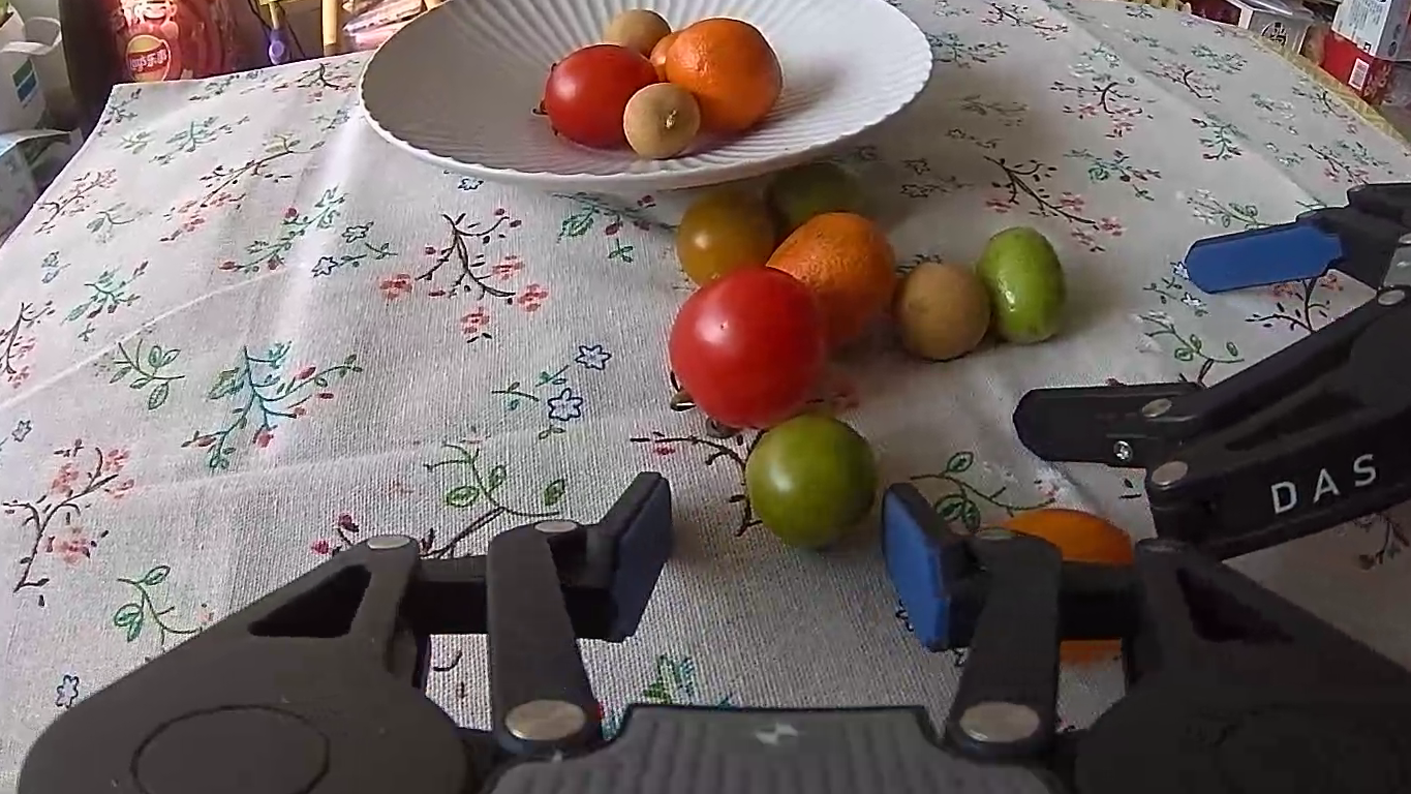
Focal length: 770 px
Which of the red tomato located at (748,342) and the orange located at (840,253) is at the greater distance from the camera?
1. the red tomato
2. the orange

2

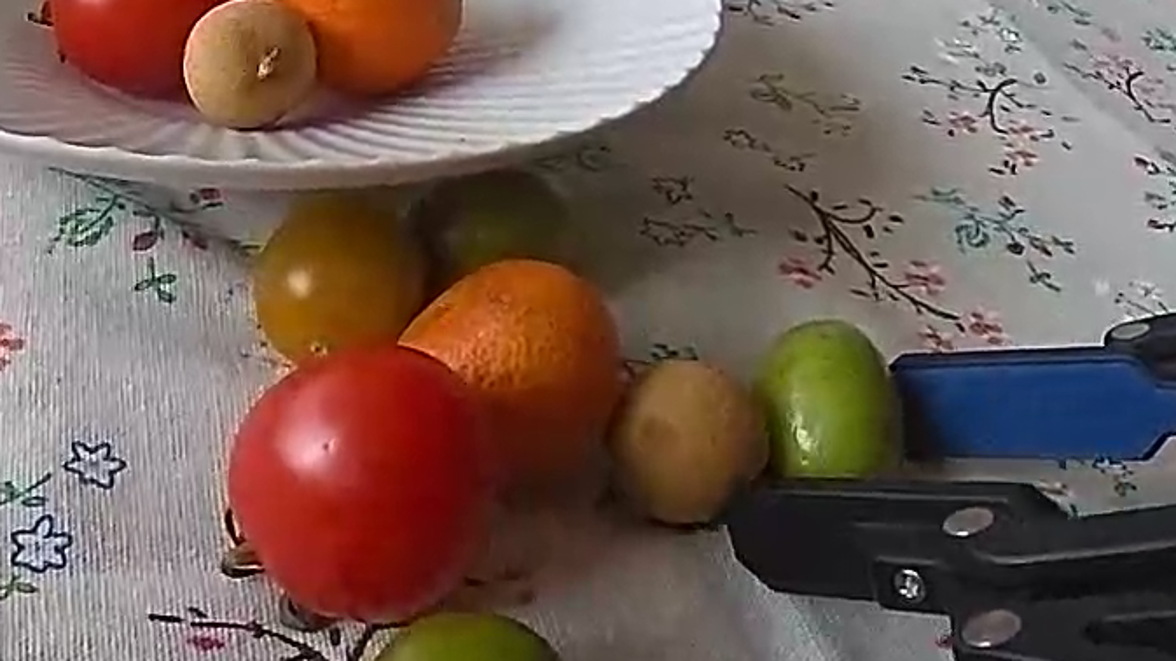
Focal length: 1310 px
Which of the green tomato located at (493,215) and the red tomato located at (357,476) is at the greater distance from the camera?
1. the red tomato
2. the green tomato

2

